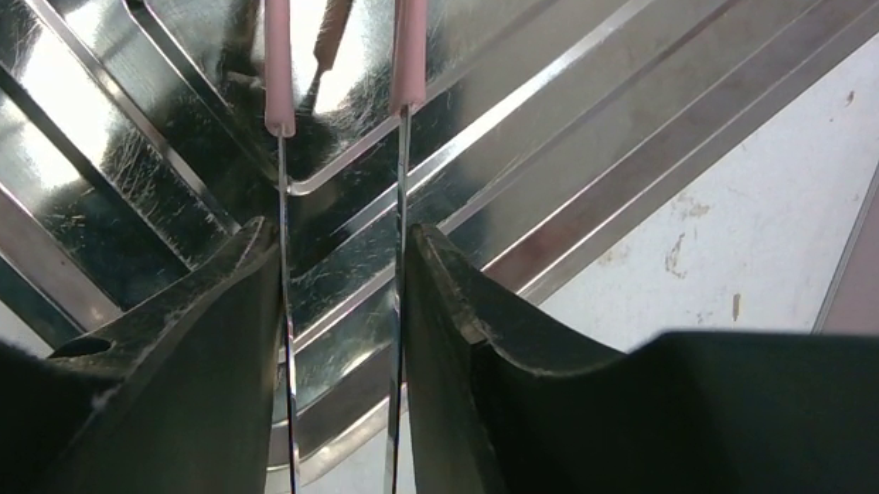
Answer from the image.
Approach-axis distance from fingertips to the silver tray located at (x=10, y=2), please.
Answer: 0.067 metres from the fingertips.
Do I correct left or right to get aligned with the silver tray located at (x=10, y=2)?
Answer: Left, as far as I can tell.
